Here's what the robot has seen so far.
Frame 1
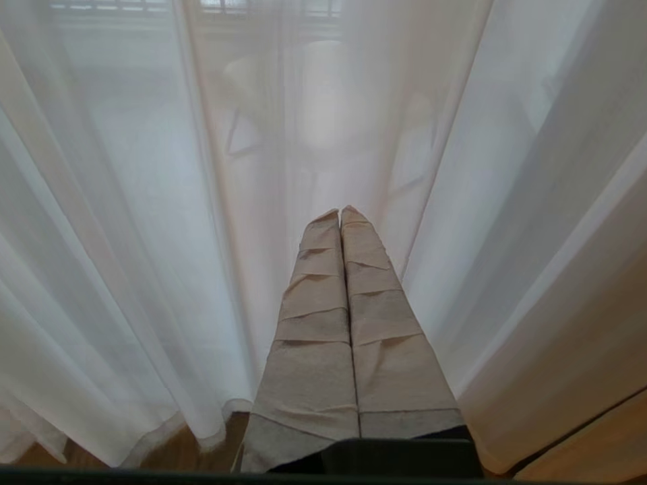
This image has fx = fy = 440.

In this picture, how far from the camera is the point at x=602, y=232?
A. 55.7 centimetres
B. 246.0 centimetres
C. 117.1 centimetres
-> A.
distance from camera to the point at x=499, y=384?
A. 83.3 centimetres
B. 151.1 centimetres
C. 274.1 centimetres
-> A.
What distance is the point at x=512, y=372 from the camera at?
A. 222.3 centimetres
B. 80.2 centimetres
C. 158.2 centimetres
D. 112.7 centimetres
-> B.
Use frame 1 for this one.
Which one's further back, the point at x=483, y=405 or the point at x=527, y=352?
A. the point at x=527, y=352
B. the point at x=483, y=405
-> B.
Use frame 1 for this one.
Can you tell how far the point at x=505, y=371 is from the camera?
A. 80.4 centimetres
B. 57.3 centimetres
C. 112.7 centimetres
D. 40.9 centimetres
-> A.
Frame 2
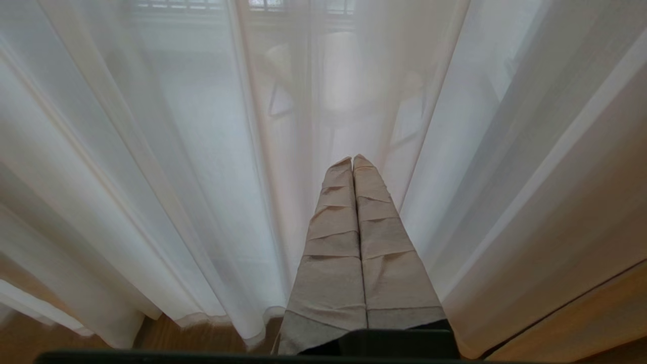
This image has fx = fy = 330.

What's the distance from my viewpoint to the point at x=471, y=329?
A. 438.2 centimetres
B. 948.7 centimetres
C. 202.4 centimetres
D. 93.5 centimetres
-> D.
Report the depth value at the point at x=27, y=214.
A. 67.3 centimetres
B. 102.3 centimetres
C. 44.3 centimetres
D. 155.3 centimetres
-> A.
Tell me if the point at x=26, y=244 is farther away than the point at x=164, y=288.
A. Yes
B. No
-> B.
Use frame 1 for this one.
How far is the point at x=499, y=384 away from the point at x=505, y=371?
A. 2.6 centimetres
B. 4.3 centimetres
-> B.
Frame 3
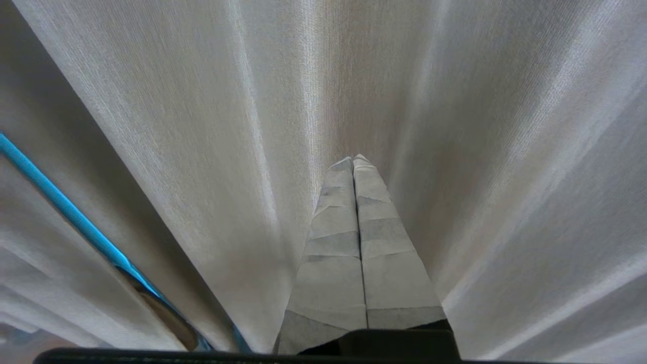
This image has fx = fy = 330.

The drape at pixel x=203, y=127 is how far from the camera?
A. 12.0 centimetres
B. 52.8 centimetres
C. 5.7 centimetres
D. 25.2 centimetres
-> B.
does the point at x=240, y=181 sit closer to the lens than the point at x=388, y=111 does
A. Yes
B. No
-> B.
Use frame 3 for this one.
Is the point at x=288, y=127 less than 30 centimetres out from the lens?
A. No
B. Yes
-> A.
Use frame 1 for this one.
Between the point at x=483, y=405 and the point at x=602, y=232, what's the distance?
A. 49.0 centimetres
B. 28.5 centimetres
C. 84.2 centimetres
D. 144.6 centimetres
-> A.
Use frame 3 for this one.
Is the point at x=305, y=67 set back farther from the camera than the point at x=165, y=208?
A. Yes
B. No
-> B.
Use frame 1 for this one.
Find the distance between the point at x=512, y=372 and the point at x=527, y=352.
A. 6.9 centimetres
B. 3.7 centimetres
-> A.
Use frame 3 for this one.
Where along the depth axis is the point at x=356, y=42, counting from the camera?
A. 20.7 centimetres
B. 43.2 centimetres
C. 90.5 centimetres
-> B.
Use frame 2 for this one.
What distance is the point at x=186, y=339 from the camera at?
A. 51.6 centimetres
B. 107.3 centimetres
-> B.
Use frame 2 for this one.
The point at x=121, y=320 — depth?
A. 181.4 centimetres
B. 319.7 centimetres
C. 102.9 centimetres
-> C.
